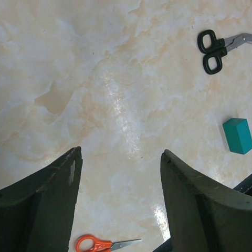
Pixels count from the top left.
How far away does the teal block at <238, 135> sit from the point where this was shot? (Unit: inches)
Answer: Somewhere near 13.1 in.
